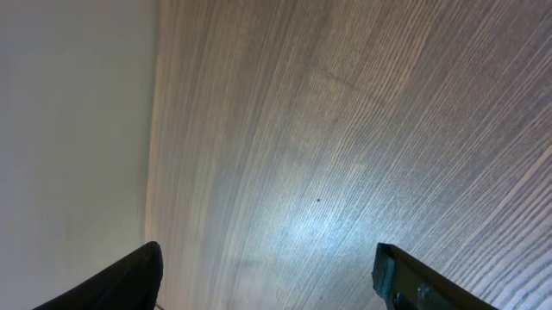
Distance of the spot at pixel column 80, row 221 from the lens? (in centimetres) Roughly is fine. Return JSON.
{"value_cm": 51}
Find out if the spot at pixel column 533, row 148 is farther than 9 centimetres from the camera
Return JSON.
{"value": true}
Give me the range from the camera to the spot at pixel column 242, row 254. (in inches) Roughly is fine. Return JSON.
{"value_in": 18}
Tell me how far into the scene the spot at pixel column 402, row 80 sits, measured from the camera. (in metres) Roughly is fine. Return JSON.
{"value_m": 0.27}
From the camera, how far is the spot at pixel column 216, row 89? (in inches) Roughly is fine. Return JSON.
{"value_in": 16}
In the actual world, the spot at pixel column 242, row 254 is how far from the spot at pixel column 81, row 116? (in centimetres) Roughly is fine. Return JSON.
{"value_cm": 33}
